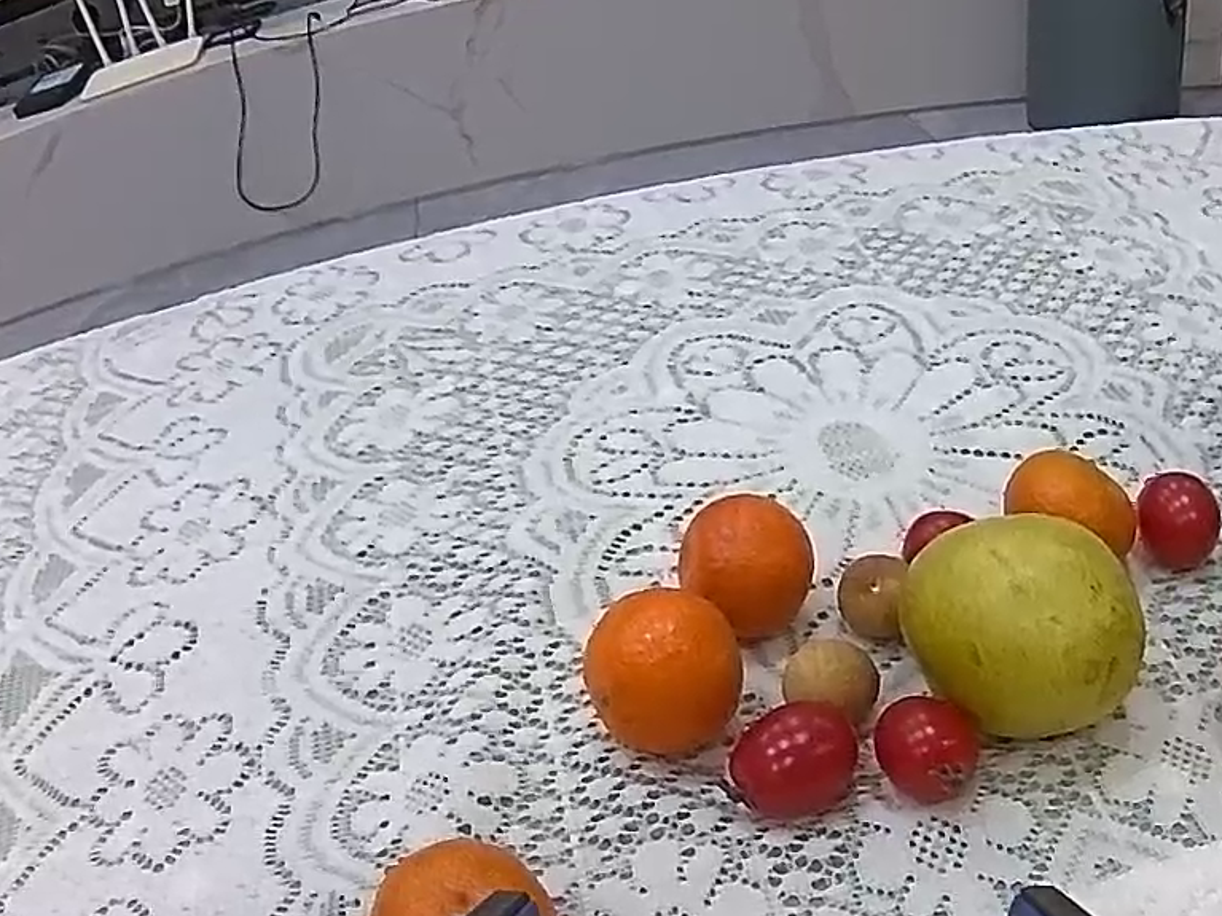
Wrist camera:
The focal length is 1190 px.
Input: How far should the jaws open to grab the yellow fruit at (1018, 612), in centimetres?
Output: 6.2cm
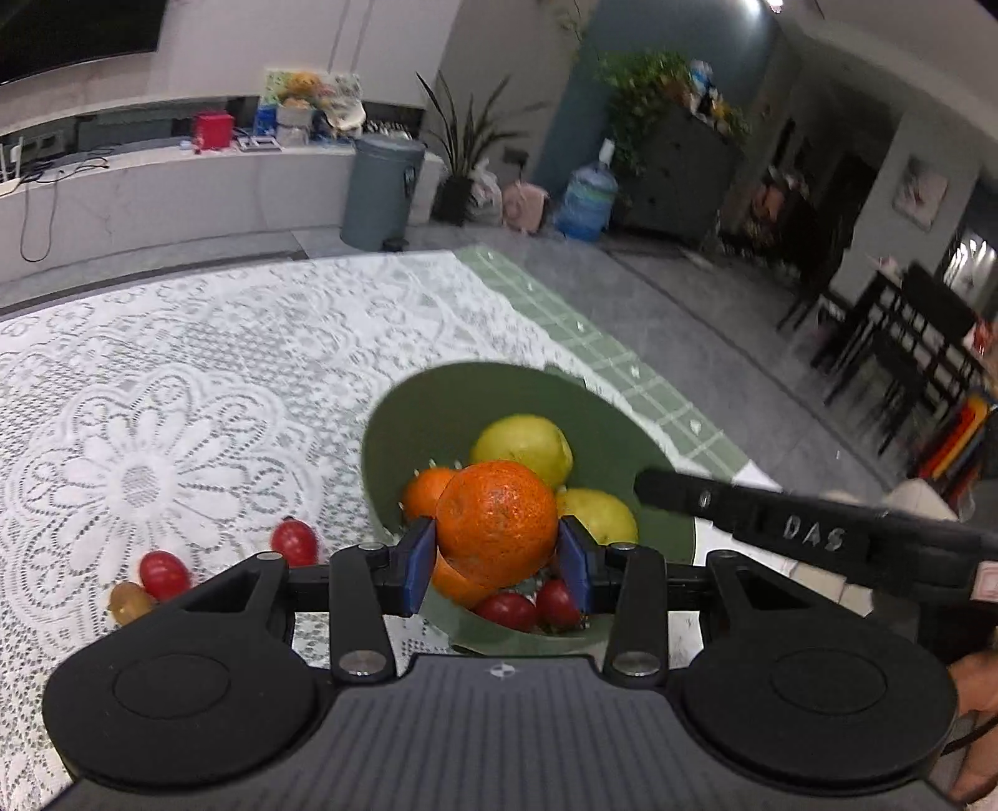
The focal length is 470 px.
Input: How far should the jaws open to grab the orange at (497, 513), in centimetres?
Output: 3.8cm
